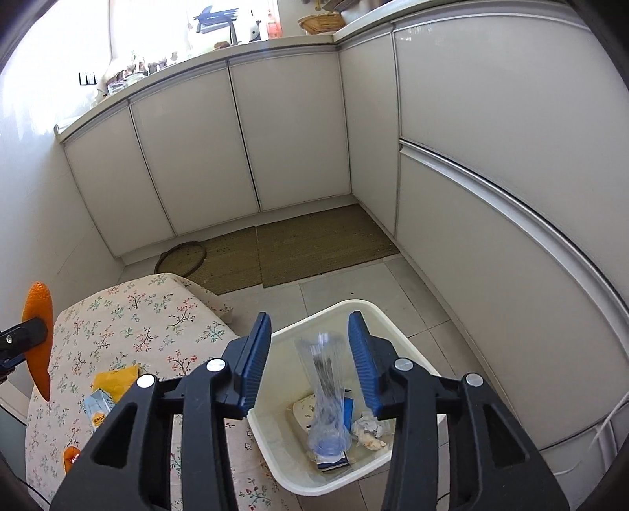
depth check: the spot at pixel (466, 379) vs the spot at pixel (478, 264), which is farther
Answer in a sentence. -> From the camera's viewpoint, the farther of the spot at pixel (466, 379) and the spot at pixel (478, 264) is the spot at pixel (478, 264).
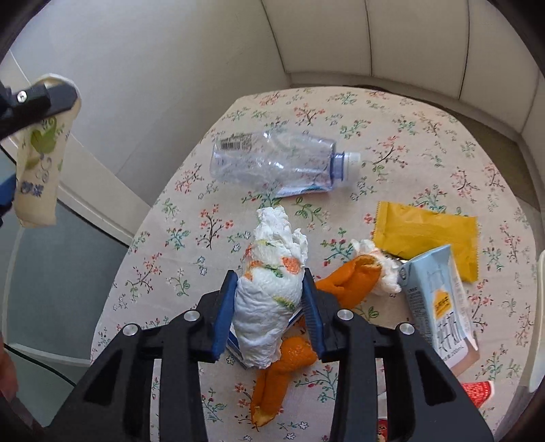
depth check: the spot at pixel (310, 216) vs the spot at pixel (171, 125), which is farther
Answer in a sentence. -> From the camera's viewpoint, the farther of the spot at pixel (310, 216) and the spot at pixel (171, 125) is the spot at pixel (171, 125).
